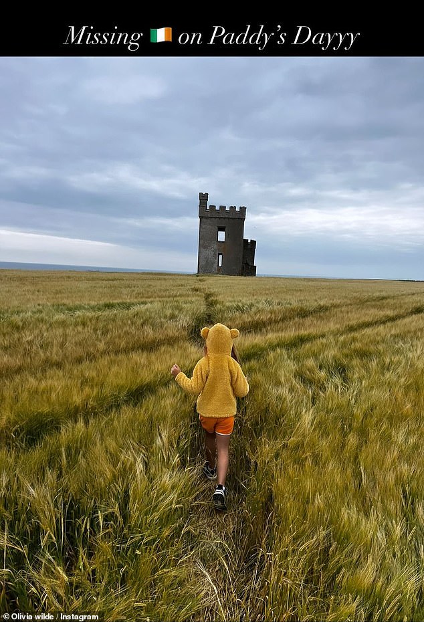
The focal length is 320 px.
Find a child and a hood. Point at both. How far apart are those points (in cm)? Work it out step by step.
Child: pixel (216, 400), depth ≈ 184.0 cm
Hood: pixel (219, 339), depth ≈ 187.5 cm
Difference in the image plane ≈ 34.5 cm
Depth difference = 187.5 − 184.0 = 3.5 cm
Total distance = √(difference in the image plane² + depth difference²) = √(34.5² + 3.5²) = 34.7 cm
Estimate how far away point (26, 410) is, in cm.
199.5
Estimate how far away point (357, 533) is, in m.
1.241
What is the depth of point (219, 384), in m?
1.867
